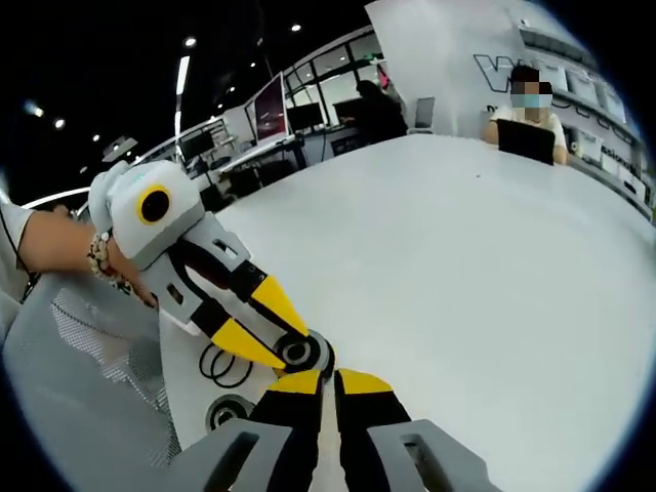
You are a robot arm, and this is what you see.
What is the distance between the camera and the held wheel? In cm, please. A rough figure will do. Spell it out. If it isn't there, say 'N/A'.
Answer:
Thirteen centimetres.
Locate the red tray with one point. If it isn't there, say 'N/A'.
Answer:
N/A
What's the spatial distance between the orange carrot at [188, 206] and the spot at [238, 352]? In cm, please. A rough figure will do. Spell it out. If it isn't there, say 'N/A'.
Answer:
N/A
